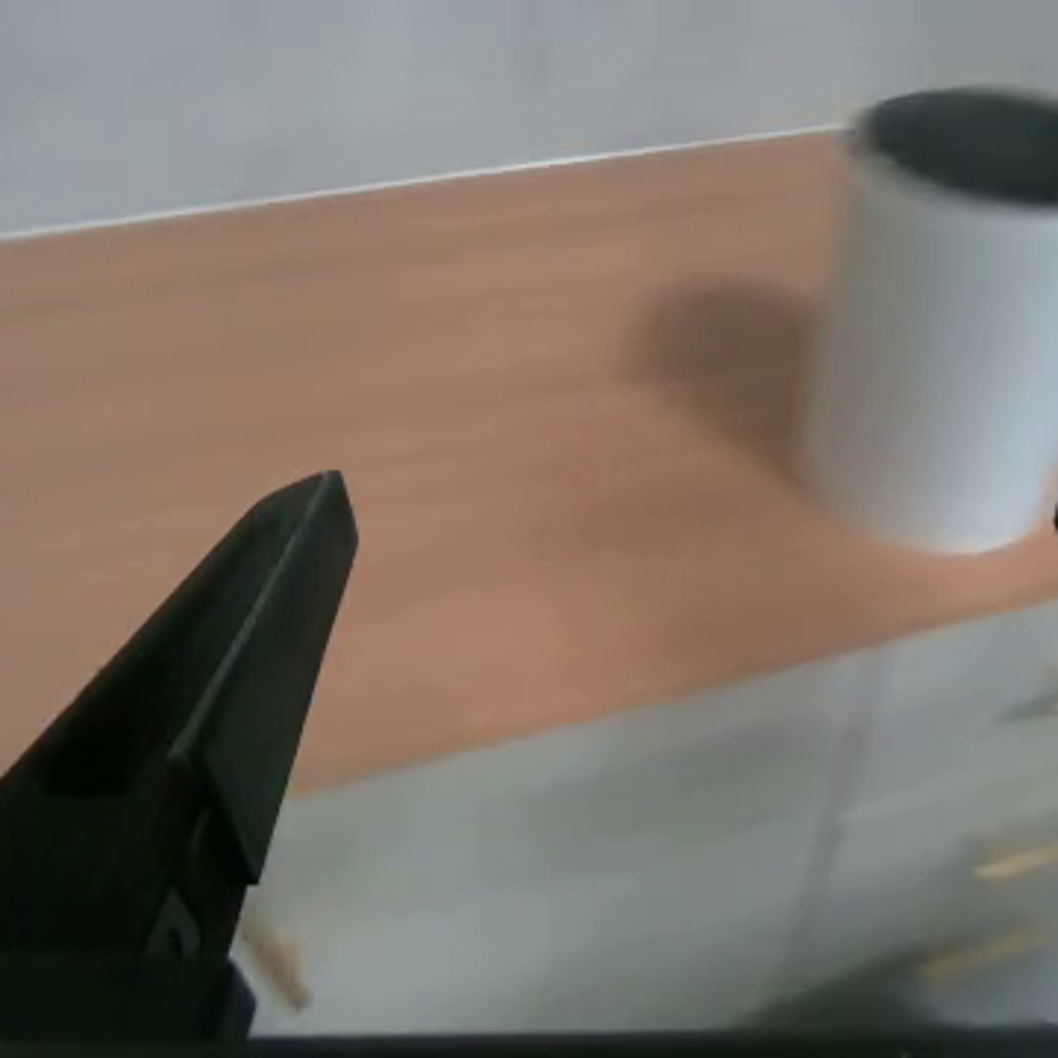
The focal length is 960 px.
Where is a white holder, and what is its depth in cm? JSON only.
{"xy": [983, 324], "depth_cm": 41.2}
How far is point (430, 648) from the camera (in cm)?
47.1
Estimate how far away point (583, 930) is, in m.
0.663
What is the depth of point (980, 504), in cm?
48.2
